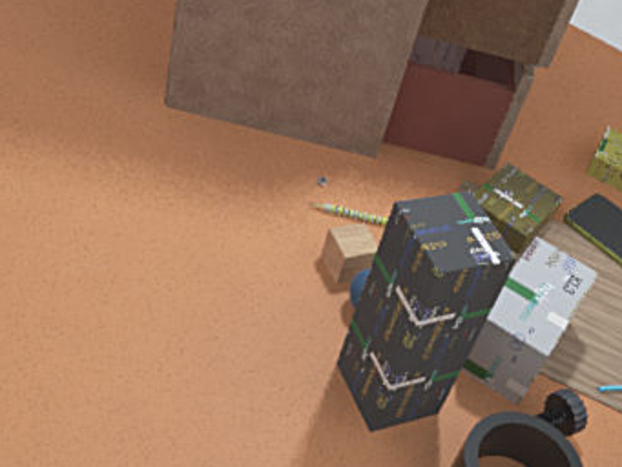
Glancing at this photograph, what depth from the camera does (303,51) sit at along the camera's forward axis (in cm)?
91.6

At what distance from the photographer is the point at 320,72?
3.049 ft

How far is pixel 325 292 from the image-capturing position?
84.7 cm

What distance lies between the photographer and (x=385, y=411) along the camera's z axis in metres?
0.734

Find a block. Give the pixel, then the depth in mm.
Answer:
[349, 250], 838 mm

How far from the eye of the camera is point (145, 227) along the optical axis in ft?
2.822

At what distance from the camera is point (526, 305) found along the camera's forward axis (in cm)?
78.2

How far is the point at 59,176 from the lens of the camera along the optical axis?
884mm

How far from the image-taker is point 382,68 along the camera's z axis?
91.7 centimetres
